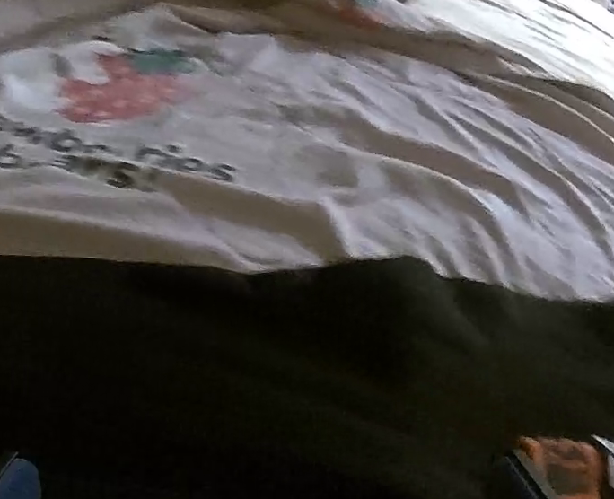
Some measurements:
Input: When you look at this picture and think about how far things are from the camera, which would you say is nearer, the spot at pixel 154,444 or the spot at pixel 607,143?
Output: spot at pixel 154,444
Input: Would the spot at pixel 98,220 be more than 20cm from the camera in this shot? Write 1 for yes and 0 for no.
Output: 1
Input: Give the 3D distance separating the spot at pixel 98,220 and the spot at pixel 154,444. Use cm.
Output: 12.2
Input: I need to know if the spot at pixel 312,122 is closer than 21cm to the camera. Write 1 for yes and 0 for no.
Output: 0
